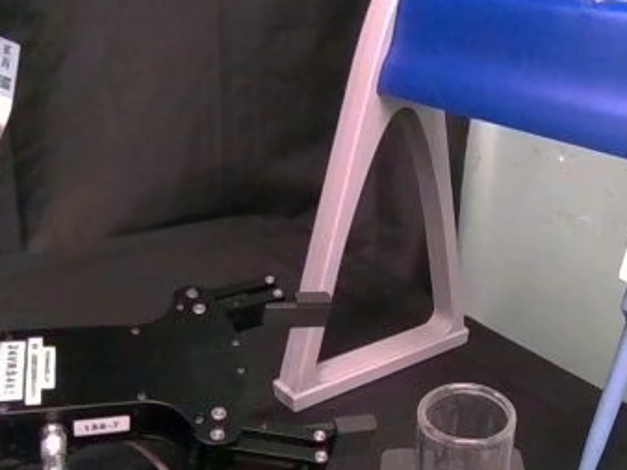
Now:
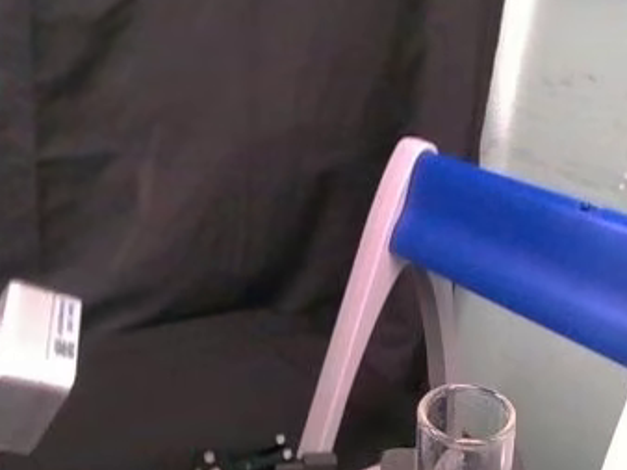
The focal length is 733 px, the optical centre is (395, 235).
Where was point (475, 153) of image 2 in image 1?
hidden
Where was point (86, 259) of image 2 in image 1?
[59, 158]
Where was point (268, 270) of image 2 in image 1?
[254, 171]
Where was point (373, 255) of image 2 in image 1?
[361, 99]
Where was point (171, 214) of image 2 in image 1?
[148, 110]
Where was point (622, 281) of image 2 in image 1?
out of view
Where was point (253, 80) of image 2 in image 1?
out of view
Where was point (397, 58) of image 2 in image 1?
out of view
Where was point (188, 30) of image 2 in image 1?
out of view
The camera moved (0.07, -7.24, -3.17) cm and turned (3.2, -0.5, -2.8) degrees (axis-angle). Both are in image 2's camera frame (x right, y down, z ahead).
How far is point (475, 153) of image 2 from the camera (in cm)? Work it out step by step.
Same point in image 1: hidden, so can't triangulate
Estimated depth ≈ 89.3 cm
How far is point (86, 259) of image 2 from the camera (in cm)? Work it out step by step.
Same point in image 1: (59, 158)
Lens distortion: small
Corrected for the turn = (59, 158) rotated by (-3.2, 0.5, 2.8) degrees = (71, 183)
Shift in y = 183 - 259 = -76 px
Pixels from centre = 183 - 235 = -52 px
Depth = (focal length × move down - pixels from centre × move ahead) / shift = (733 × (-7.24) - (-52) × (-3.17)) / (-76) = (-5306.92 - 164.84) / (-76) = -5471.76 / (-76) = 72.0 cm
